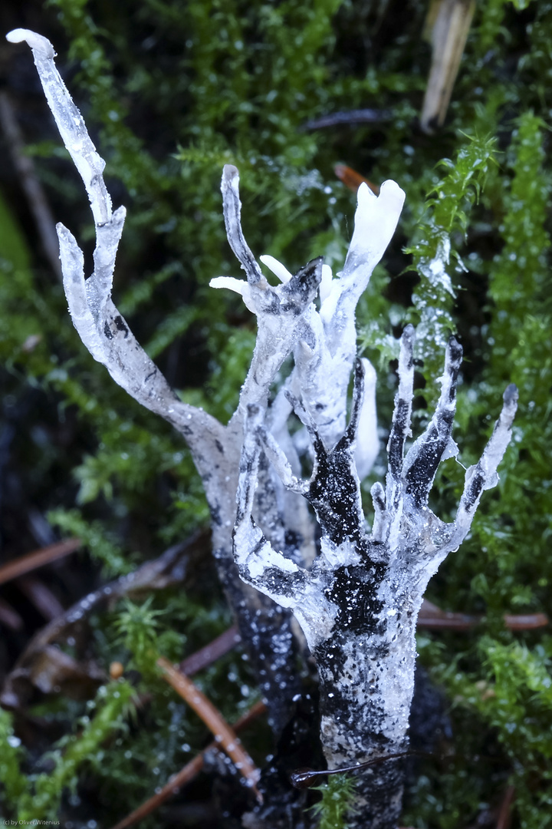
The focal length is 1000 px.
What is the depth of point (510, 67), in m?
0.081
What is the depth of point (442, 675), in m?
0.073
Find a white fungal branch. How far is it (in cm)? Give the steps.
Position in the image: (156, 387)
Edges: (18, 29), (285, 721)
Size in the image = √((285 - 18)² + (721 - 29)²) = 742 px
Actual size ≈ 4.6 cm
Distance = focal length × actual size / size in the image = 1000 × 4.6 / 742 = 6.2 cm
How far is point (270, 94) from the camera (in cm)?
8.3
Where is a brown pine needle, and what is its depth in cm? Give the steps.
Position in the image: (211, 723)
Edges: (160, 656), (261, 800)
Size in the image = √((261 - 160)² + (800 - 656)²) = 176 px
Actual size ≈ 1.3 cm
Distance = focal length × actual size / size in the image = 1000 × 1.3 / 176 = 7.4 cm
